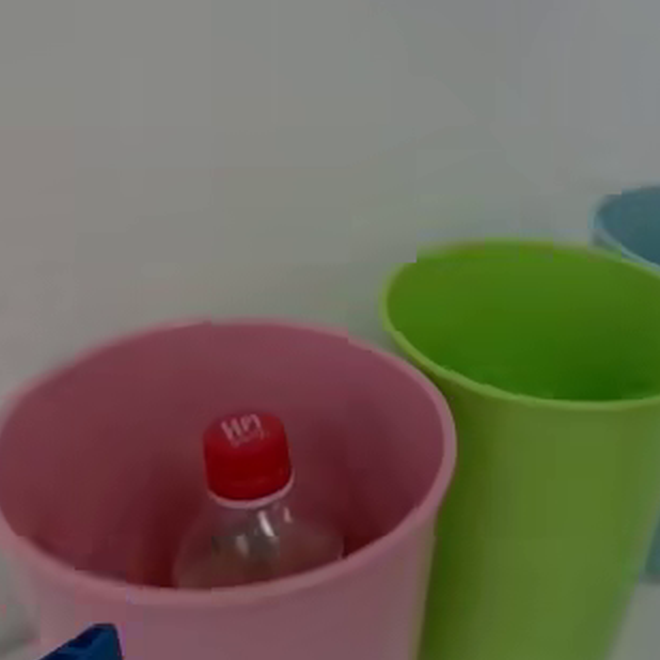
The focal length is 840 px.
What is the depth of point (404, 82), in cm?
46.3
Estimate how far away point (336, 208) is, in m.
0.472
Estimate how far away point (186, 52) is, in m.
0.379
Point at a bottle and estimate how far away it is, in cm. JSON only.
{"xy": [253, 515], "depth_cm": 34.6}
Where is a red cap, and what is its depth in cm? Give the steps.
Location: (246, 453)
Opposite edges: (240, 413), (253, 500)
Size in the image = sqrt((253 - 240)**2 + (500 - 413)**2) = 88 px
Actual size ~ 3.6 cm
Distance from the camera = focal length * actual size / size in the image = 840 * 3.6 / 88 = 34.4 cm
